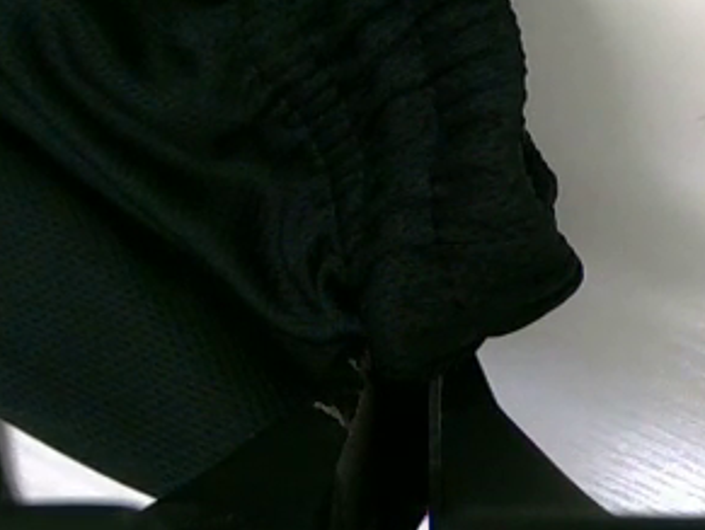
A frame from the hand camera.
dist the spot at pixel column 195, row 456 to the gathered elastic waistband at column 354, row 105?
[a] 13 centimetres
[b] 7 centimetres
[b] 7 centimetres

Check: the spot at pixel column 219, row 199 nearer than 7 centimetres to camera?
[a] Yes
[b] No
[b] No

Estimate the camera's range to the gathered elastic waistband at column 354, row 105.
[a] 8 centimetres
[b] 4 centimetres
[c] 15 centimetres
[d] 27 centimetres
[c] 15 centimetres

What is the distance between the camera and the spot at pixel column 645, row 274?
[a] 36 centimetres
[b] 17 centimetres
[b] 17 centimetres

What's the depth to the spot at pixel column 643, row 451?
[a] 18 centimetres
[b] 27 centimetres
[a] 18 centimetres

